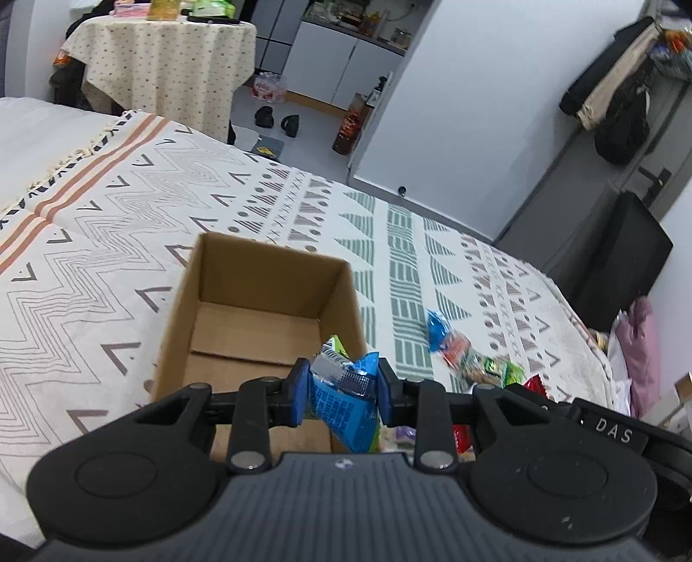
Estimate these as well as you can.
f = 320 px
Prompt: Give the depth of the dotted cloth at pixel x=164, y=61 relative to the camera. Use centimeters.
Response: 54.5 cm

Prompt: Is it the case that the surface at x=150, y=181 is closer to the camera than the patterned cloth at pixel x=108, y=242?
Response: No

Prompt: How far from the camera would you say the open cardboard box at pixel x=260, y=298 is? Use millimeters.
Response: 346 mm

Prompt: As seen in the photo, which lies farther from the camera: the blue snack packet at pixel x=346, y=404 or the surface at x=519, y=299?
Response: The surface at x=519, y=299

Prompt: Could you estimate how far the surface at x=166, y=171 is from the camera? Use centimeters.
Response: 49.2 cm

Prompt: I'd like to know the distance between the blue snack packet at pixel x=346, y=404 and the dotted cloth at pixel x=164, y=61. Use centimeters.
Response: 84.9 cm

